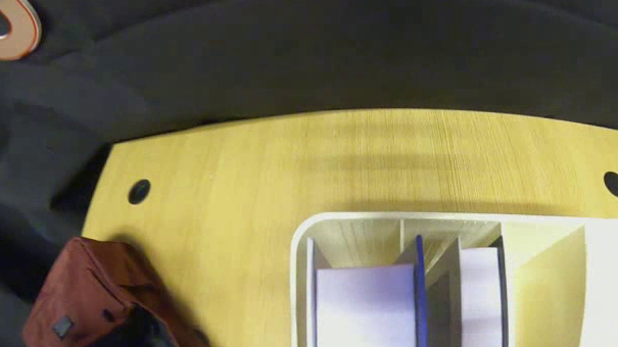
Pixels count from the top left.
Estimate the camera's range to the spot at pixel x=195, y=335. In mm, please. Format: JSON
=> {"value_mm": 395}
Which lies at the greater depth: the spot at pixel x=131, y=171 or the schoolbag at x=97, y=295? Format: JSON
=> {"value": "spot at pixel x=131, y=171"}
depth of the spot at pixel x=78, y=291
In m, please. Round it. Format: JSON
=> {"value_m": 0.37}
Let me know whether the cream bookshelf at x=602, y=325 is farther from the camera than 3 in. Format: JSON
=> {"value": true}
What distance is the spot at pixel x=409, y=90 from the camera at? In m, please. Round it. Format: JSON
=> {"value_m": 0.44}
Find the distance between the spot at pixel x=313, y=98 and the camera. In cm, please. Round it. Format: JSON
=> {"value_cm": 48}
